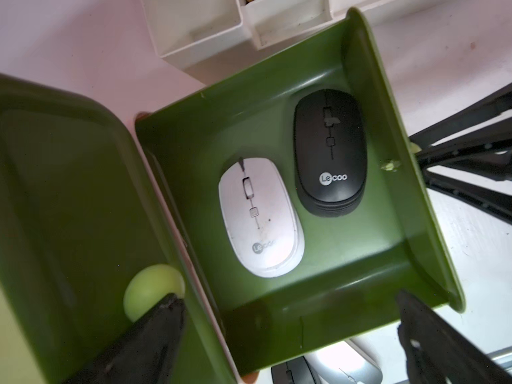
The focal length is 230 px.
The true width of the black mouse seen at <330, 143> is 6 centimeters.
